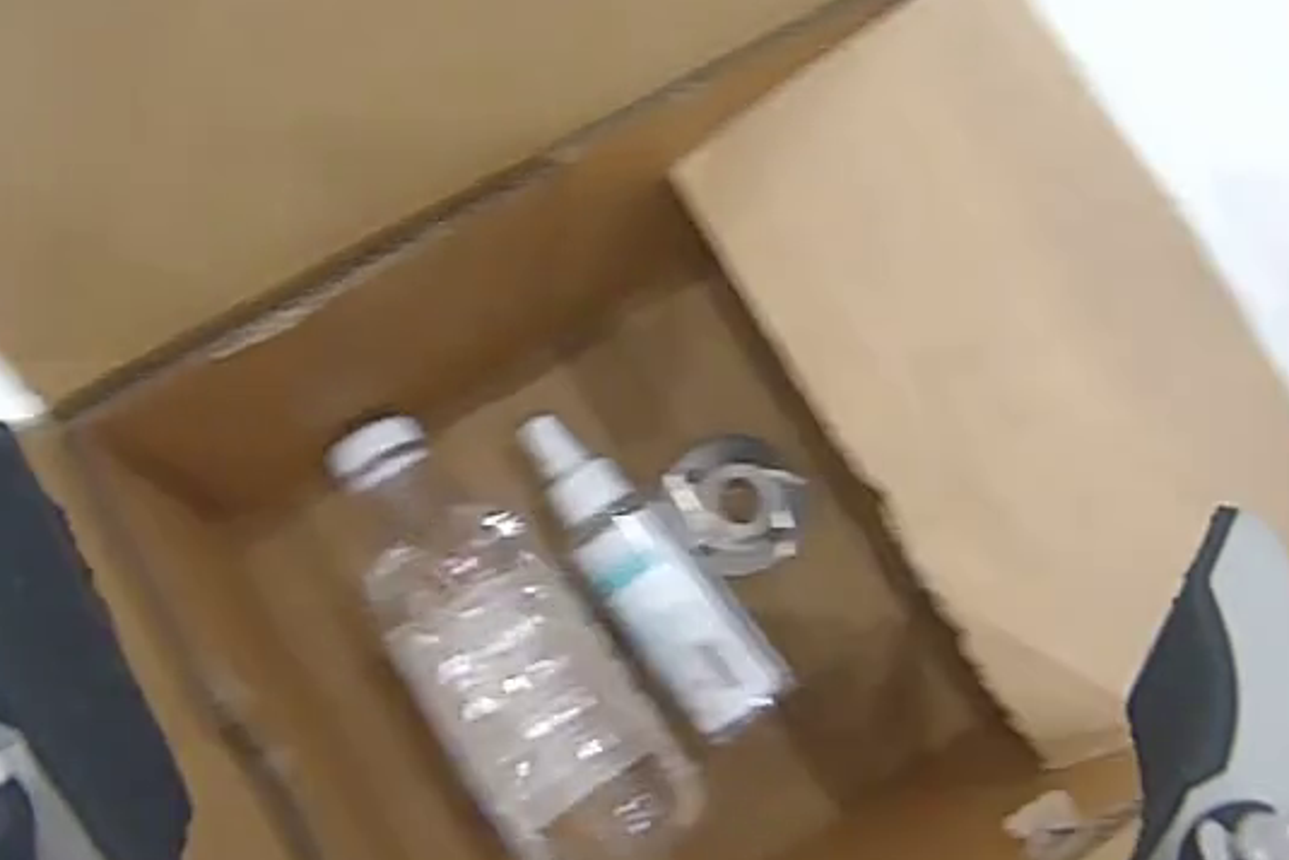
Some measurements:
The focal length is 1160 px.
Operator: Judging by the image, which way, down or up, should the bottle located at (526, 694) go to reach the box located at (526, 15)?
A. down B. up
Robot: B.
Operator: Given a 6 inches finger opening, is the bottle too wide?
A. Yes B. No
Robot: B.
